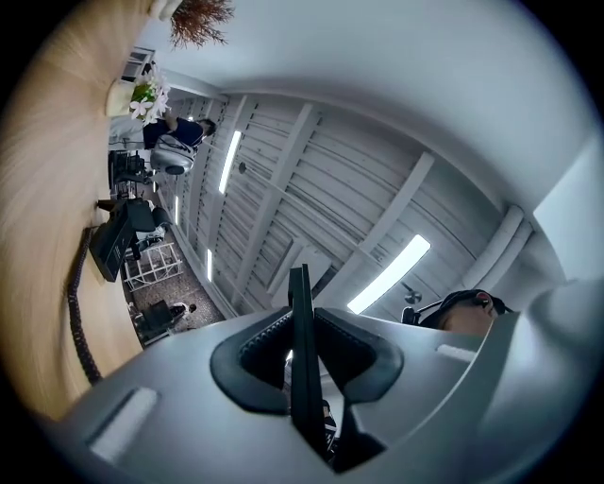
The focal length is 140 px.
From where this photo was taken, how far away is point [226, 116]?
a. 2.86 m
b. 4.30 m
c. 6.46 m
a
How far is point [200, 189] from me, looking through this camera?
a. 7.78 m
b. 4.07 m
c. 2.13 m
b
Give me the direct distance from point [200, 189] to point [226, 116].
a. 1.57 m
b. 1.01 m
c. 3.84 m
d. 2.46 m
d
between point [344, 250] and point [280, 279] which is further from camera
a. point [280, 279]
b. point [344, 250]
a
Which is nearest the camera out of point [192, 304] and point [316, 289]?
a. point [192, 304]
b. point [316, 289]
b
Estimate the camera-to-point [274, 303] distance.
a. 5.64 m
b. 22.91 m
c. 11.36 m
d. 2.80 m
d
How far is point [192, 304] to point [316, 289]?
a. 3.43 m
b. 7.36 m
a
